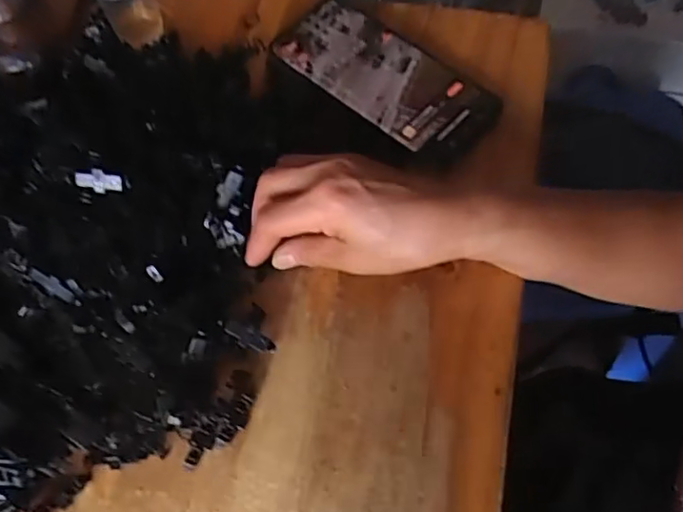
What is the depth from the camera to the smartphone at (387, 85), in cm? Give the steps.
Opposite edges: (273, 42), (460, 160)
Physical size parallel to the image plane ≈ 15.3 cm
Size in pixels = √((460 - 273)² + (160 - 42)²) = 221 px
Focal length ≈ 600 px
Depth = focal length × physical size / size in pixels = 600 × 15.3 / 221 = 41.5 cm
